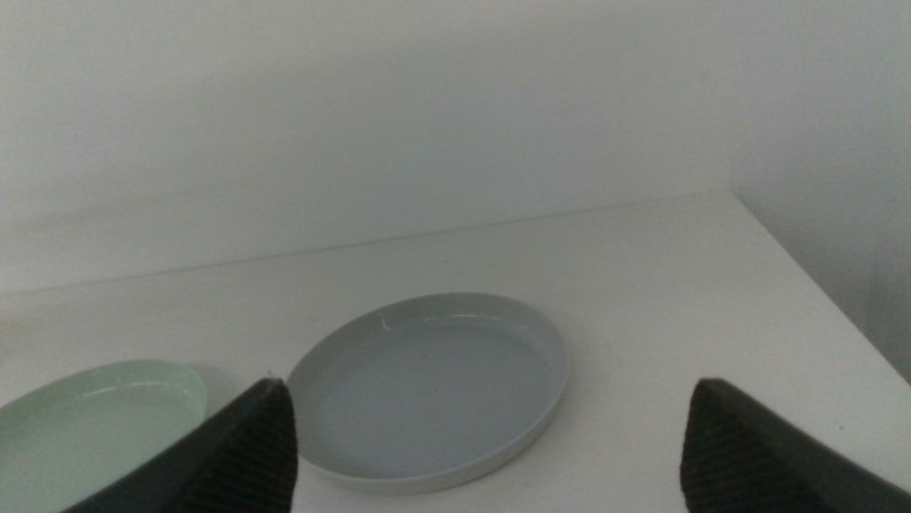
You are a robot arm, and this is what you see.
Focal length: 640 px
Of the green bowl at (93, 426) and the grey bowl at (426, 385), which is nearer to your fingertips?
A: the grey bowl
B: the green bowl
Answer: A
